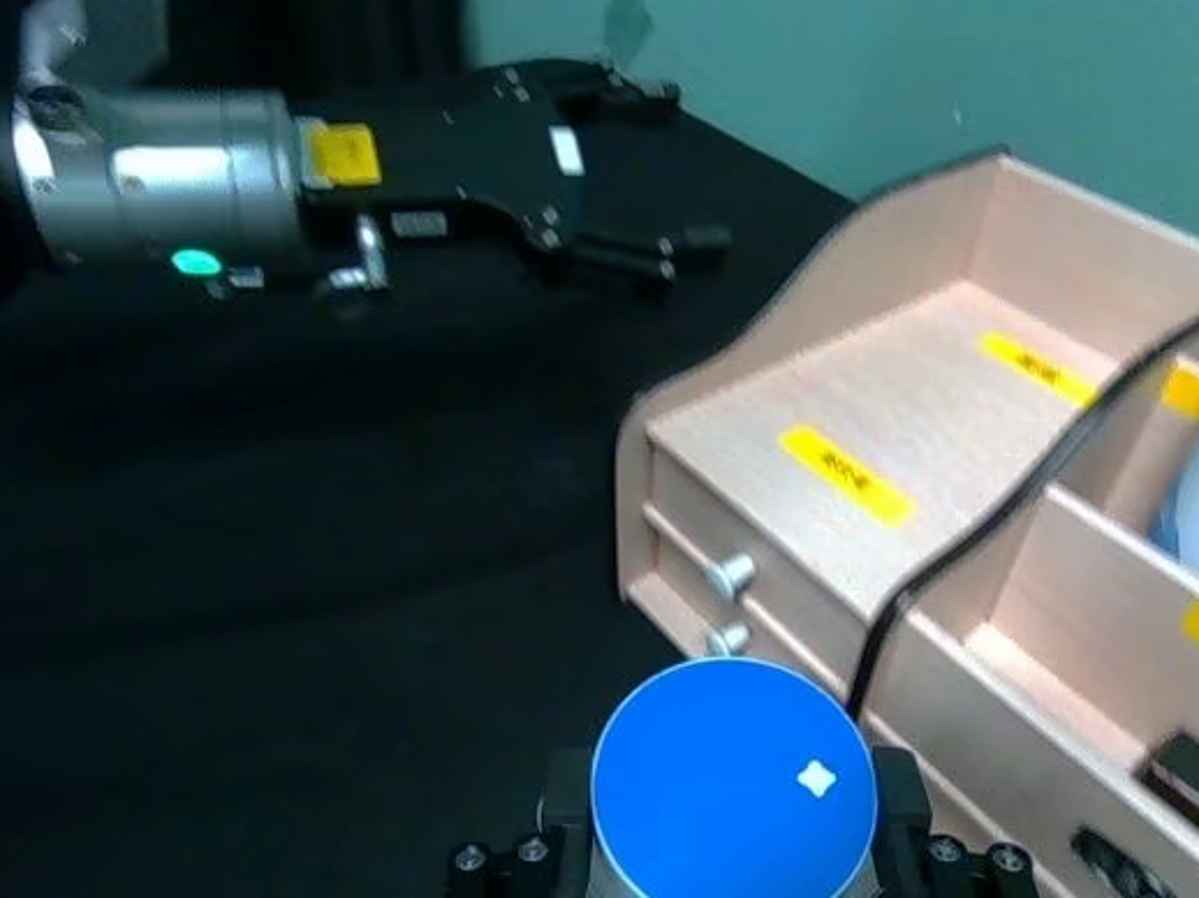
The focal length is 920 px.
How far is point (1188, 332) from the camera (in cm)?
27.5
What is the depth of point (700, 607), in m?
0.336
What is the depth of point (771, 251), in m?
0.575
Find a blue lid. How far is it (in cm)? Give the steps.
Location: (776, 843)
Endpoints: (593, 796), (876, 796)
Span in pixels = 876 - 593 = 283 px
Actual span ≈ 4.5 cm
Depth = focal length × actual span / span in pixels = 920 × 4.5 / 283 = 14.6 cm
